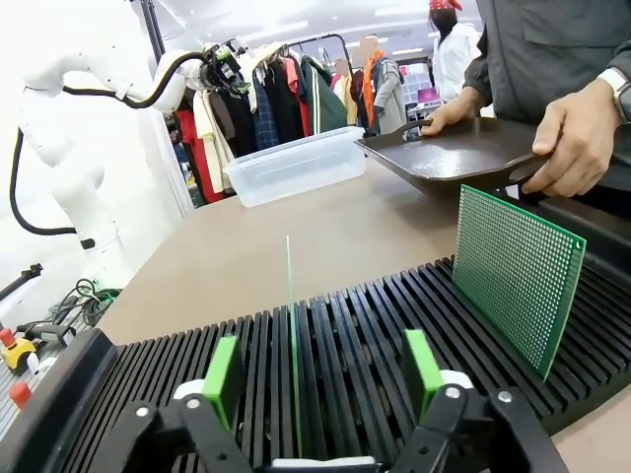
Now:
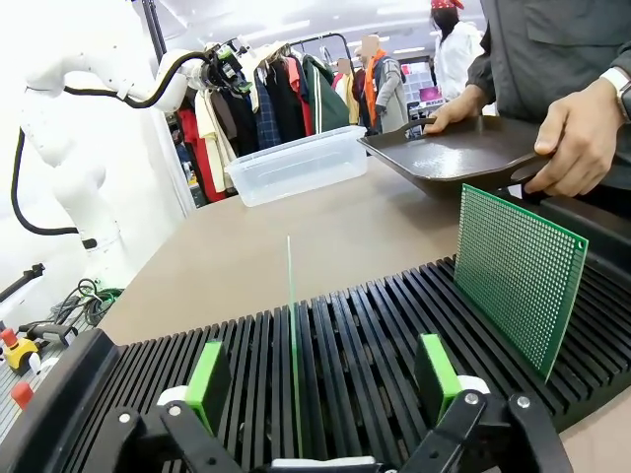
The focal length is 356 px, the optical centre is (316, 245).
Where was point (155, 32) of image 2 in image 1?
[153, 32]
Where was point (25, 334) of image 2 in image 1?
[23, 334]
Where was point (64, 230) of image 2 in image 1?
[62, 230]
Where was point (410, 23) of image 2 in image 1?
[408, 24]
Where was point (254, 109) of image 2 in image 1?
[253, 110]
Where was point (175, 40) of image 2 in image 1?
[174, 41]
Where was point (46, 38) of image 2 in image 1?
[45, 38]
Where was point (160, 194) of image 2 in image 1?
[158, 194]
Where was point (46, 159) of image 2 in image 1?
[45, 159]
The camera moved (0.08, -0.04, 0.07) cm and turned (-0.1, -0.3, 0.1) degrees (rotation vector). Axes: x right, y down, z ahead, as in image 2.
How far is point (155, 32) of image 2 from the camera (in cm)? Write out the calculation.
In image 1: (153, 32)
Lens distortion: too large to triangulate
Depth ≈ 185.4 cm
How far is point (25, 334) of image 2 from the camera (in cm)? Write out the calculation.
In image 1: (23, 334)
Lens distortion: too large to triangulate
Depth ≈ 70.4 cm
